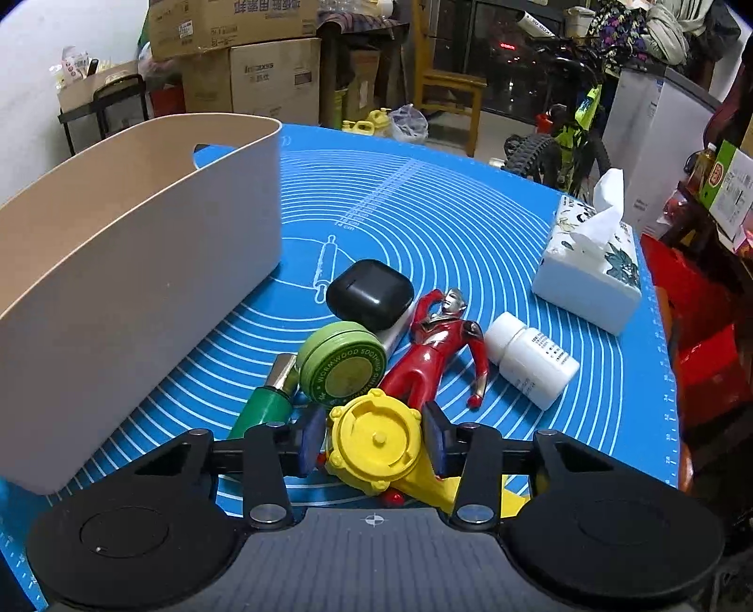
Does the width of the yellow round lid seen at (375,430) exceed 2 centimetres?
Yes

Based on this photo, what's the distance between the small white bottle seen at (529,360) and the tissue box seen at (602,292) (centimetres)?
11

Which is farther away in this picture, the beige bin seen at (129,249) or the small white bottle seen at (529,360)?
small white bottle

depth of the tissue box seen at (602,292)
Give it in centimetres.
24

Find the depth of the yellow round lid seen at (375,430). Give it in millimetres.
153

